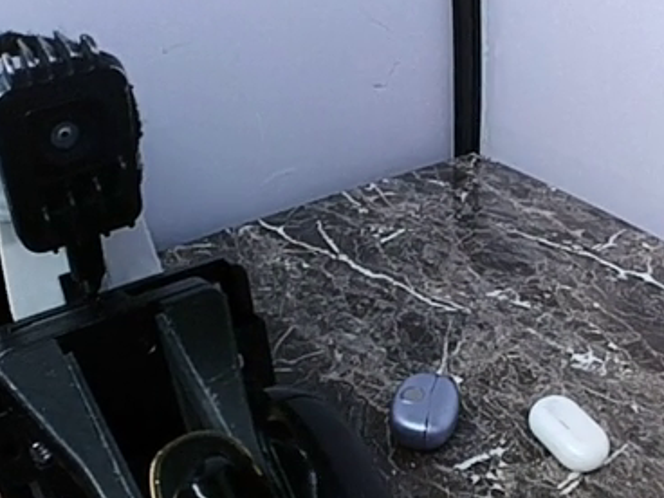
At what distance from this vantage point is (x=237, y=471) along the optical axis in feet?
0.36

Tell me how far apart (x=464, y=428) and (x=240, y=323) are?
0.27 metres

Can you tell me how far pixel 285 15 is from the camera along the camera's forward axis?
0.70 metres

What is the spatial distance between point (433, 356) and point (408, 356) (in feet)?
0.07

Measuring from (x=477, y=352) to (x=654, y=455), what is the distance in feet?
0.55

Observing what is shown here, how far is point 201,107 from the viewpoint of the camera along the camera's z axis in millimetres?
689

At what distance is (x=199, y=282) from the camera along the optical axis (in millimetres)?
185

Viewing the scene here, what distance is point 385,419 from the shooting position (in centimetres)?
43.5

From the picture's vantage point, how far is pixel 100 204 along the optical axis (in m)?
0.15

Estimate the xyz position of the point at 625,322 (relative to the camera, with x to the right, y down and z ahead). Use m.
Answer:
(0.266, 0.061, 0.516)

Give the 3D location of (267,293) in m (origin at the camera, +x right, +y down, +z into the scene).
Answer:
(-0.061, 0.042, 0.590)

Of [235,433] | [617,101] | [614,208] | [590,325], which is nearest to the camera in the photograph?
[235,433]

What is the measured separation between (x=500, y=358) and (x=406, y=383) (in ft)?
0.33

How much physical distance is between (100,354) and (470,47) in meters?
0.80

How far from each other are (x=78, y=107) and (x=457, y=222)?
591 mm

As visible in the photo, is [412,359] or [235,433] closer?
[235,433]

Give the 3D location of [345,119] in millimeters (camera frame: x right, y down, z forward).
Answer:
(19, -170, 807)

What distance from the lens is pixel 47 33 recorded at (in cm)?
56.2

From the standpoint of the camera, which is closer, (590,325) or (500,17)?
(590,325)

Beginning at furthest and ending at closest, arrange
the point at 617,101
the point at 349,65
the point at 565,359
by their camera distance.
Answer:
the point at 349,65, the point at 617,101, the point at 565,359

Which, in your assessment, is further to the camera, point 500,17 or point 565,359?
point 500,17

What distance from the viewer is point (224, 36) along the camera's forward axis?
67.3 centimetres

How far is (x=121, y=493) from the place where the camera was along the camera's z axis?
4.70 inches
